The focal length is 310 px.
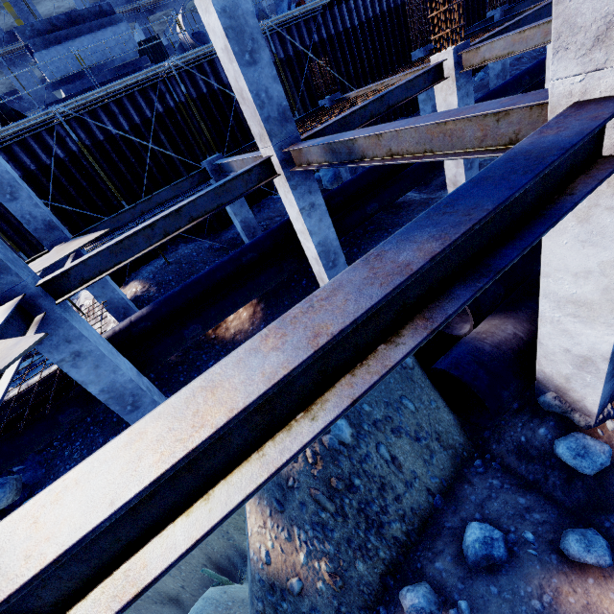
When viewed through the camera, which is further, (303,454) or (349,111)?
(349,111)

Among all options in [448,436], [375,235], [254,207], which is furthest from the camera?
[254,207]

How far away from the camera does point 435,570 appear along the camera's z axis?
323cm

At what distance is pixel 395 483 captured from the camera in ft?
11.7

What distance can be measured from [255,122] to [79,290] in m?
4.13

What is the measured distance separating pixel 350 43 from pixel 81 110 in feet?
41.2

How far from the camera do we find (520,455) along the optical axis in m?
3.79

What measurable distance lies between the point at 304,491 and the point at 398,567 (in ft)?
5.15

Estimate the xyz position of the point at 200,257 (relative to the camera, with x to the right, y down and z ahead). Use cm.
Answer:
(-445, -207, 1288)

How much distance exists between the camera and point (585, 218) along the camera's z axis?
2.34 meters

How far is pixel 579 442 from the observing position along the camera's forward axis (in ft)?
10.9

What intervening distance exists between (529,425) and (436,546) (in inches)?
71.6

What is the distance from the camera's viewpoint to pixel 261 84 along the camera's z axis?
5.14m

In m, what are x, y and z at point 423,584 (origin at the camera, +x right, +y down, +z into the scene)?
(1.17, 2.78, 3.08)

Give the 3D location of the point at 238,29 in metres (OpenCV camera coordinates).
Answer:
(-1.06, -4.28, 4.73)

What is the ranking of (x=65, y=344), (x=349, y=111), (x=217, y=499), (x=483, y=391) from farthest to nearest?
(x=349, y=111), (x=65, y=344), (x=483, y=391), (x=217, y=499)

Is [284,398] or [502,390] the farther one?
[502,390]

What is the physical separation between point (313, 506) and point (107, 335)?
22.2ft

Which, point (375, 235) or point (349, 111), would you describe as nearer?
point (349, 111)

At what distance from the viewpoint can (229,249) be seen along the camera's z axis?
13422mm

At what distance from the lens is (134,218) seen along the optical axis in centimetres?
931

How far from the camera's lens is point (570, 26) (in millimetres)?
1821

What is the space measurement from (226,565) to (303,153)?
21.7 ft
